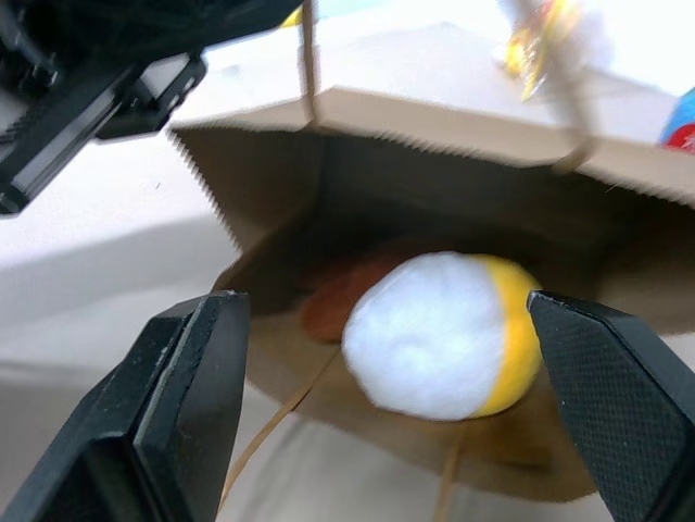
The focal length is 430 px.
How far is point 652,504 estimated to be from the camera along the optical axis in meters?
0.063

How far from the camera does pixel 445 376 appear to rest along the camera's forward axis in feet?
0.499

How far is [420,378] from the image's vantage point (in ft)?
0.504

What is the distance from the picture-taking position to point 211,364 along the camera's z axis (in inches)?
2.74

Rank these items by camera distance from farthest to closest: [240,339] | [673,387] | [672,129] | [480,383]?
[672,129] → [480,383] → [240,339] → [673,387]

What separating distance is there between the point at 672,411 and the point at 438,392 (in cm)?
10.0

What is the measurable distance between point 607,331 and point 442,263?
3.97 inches

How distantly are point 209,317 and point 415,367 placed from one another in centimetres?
9.7

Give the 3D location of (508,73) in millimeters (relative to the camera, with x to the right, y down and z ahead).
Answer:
(197, -220, 499)

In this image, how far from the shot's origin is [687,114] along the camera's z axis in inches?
10.86

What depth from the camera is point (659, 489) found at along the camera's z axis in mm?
61

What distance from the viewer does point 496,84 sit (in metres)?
0.486

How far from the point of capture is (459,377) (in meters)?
0.152

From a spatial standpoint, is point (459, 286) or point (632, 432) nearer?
point (632, 432)

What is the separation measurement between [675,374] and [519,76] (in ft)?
1.680

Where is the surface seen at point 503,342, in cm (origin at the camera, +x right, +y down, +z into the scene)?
(5.7, 2.9, 15.1)

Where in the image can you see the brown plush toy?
(339, 300)

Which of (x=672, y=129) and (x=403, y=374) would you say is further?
(x=672, y=129)
